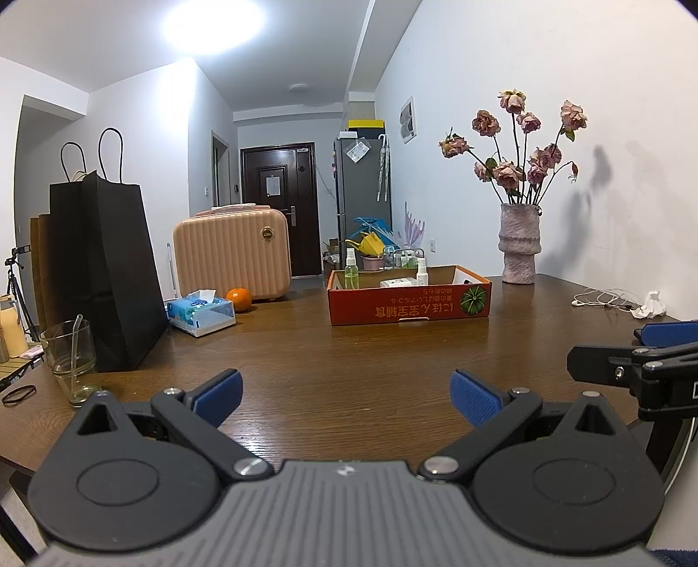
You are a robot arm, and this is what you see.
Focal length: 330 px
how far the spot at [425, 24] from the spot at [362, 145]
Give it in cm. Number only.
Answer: 165.1
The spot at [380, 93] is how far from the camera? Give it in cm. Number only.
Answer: 332.5
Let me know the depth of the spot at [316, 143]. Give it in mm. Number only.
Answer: 4806
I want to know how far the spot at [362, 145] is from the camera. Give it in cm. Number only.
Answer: 324.7
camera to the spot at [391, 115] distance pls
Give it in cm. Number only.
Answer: 298.8
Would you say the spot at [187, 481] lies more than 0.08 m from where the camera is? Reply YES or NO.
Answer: NO
